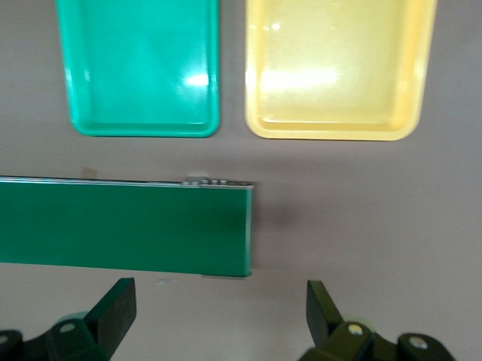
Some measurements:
Which half of a mirrored copy of this photo contains the yellow tray seen at (337, 67), left or right?
Answer:
left
Would turning the camera right swing it toward or away from the yellow tray seen at (337, 67)?
Answer:
toward
